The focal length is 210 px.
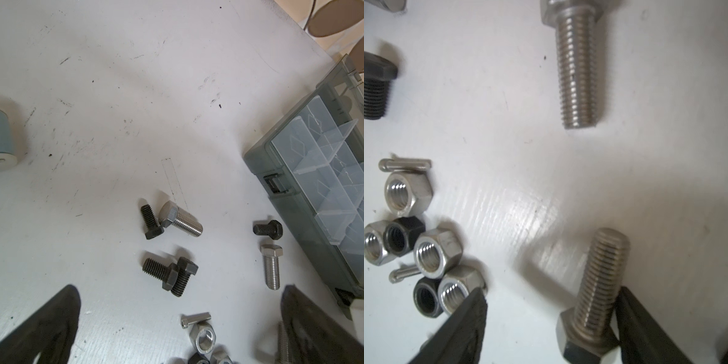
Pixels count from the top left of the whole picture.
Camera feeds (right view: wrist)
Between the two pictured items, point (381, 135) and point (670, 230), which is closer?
point (670, 230)

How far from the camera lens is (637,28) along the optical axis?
0.082 m

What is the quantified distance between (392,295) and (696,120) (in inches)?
8.20

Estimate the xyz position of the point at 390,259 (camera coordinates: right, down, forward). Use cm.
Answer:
(-10.2, 4.8, 14.3)

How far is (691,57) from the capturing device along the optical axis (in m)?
0.077

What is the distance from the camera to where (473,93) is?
0.110 metres

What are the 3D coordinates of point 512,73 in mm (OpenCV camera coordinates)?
(-16, -49, 101)

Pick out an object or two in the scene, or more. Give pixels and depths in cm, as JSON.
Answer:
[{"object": "silver hex bolt", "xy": [596, 289], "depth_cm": 8.9}]

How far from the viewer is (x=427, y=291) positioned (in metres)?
0.132

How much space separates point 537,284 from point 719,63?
12.0cm

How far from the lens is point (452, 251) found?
0.122 m

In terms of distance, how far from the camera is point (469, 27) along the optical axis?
107 mm

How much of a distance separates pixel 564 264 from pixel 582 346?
31mm

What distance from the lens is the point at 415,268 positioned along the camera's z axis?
0.140m

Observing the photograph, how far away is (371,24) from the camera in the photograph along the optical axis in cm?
13.3

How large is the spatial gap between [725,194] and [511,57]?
106 millimetres

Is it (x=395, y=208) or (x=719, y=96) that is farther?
(x=395, y=208)
